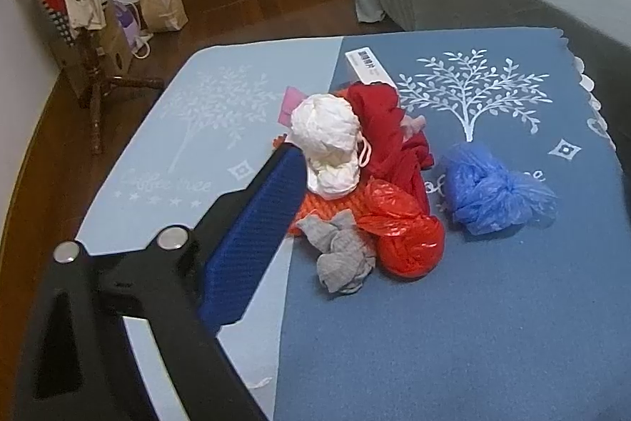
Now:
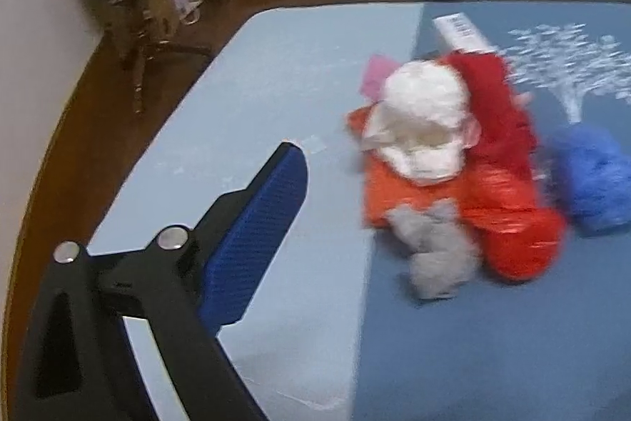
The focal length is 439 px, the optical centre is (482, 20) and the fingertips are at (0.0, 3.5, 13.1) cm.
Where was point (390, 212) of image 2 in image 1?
[301, 222]
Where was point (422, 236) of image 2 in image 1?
[327, 241]
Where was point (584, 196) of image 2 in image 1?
[464, 205]
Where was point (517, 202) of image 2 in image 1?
[400, 211]
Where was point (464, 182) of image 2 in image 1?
[359, 195]
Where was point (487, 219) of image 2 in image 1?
[375, 225]
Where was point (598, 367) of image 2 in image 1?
[479, 353]
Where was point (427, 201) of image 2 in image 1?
[331, 212]
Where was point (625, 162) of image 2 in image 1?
[501, 175]
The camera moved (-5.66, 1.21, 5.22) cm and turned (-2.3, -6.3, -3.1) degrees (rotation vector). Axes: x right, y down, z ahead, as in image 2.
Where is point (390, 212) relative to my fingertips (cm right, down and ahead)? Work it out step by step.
Same point in image 1: (301, 222)
Lens distortion: too large to triangulate
Estimated depth ≈ 26.6 cm
Right of the camera ≈ -6.1 cm
Down from the camera ≈ 12.7 cm
Offset = (right, down, depth) - fingertips = (-6.1, 12.7, 26.6) - (0.0, 3.5, 13.1) = (-6.1, 9.2, 13.5) cm
Between the fingers? no
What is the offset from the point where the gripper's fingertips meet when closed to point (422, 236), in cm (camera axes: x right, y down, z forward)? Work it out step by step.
Same point in image 1: (327, 241)
Lens distortion: too large to triangulate
Estimated depth ≈ 24.7 cm
Right of the camera ≈ -3.8 cm
Down from the camera ≈ 13.4 cm
Offset = (right, down, depth) - fingertips = (-3.8, 13.4, 24.7) - (0.0, 3.5, 13.1) = (-3.8, 9.9, 11.6) cm
Between the fingers? no
